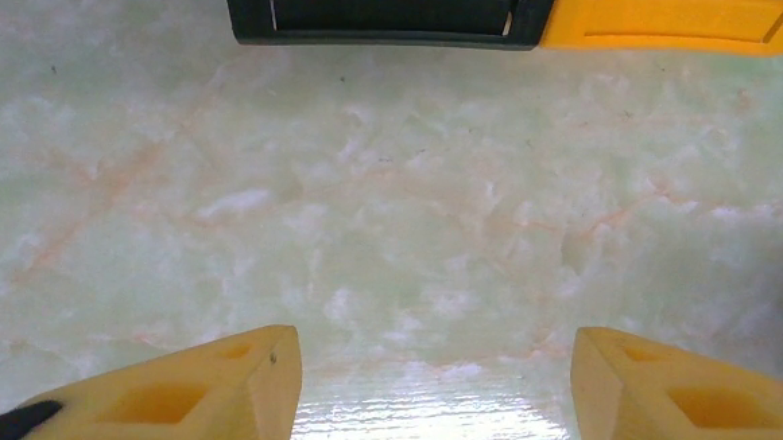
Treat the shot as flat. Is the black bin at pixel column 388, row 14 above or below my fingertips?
above
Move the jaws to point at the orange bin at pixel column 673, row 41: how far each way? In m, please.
0.100 metres to the right, 0.005 metres up
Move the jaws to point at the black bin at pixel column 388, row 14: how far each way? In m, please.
0.019 metres to the left, 0.021 metres up
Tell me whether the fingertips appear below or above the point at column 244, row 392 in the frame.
above
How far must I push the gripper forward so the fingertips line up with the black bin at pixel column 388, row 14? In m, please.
about 0.132 metres
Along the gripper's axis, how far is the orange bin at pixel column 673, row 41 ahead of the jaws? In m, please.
about 0.155 metres
